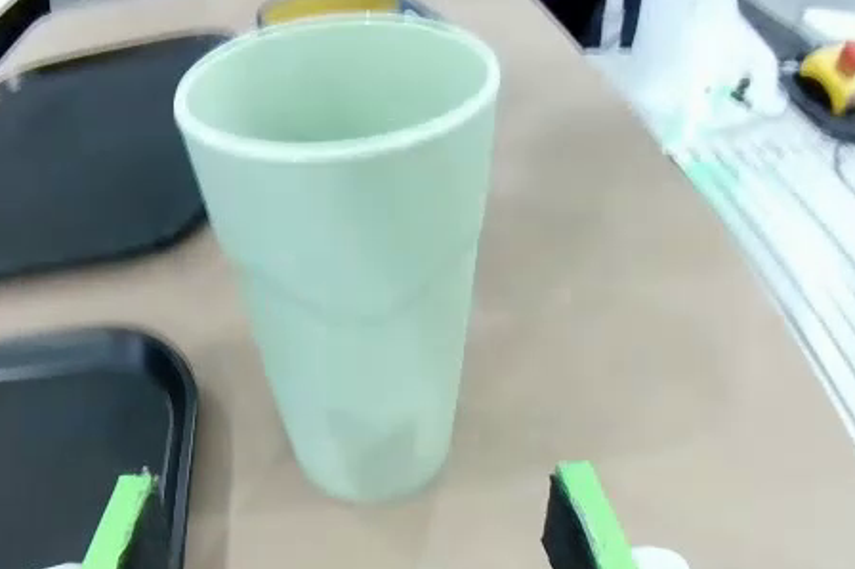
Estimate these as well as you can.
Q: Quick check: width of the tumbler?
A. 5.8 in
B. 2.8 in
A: B
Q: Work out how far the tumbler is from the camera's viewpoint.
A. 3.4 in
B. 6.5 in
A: B
